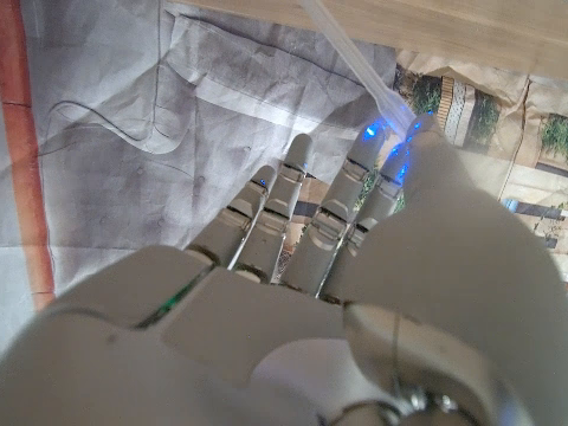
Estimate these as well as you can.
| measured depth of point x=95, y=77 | 47.7 cm |
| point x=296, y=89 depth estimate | 51.6 cm |
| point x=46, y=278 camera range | 54.6 cm |
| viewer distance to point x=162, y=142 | 50.6 cm |
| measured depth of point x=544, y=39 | 37.6 cm |
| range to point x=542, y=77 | 55.3 cm |
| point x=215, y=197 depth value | 55.0 cm |
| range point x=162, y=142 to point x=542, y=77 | 83.2 cm |
